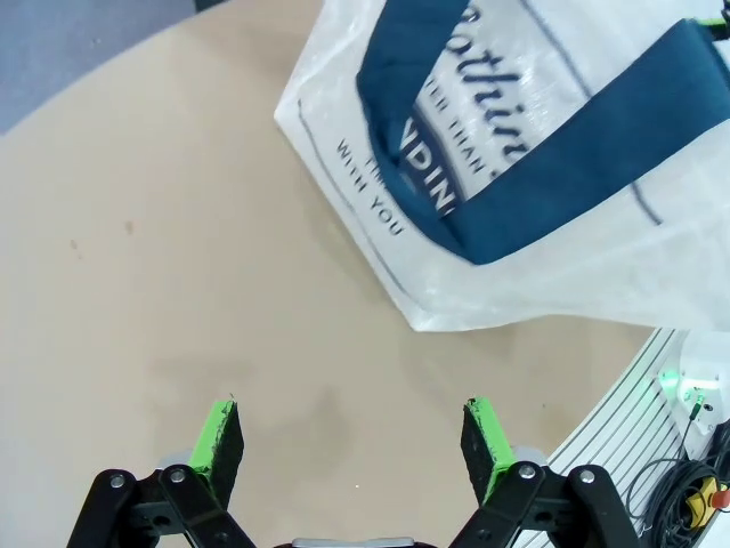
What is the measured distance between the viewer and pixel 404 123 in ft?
0.679

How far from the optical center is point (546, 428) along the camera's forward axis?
1.243ft

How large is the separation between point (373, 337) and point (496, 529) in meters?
0.282

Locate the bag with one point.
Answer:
(548, 240)

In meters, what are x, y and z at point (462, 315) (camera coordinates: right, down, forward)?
(0.073, 0.027, 0.302)

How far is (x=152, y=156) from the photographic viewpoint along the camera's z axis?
1.084 feet

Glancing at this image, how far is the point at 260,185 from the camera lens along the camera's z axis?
348 millimetres

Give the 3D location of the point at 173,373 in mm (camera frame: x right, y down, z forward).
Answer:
(-162, 79, 319)

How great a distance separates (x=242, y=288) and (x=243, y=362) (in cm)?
6.2

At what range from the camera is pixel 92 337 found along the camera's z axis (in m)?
0.306

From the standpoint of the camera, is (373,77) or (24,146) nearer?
(373,77)

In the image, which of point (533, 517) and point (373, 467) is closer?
point (533, 517)

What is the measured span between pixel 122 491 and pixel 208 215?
0.288 meters

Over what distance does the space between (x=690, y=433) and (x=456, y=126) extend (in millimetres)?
558

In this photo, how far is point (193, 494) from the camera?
0.272 feet

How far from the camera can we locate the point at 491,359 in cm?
37.4

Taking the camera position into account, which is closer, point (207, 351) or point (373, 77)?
point (373, 77)

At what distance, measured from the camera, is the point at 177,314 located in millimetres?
325

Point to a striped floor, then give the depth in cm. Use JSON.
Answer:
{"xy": [625, 429], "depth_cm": 40.3}
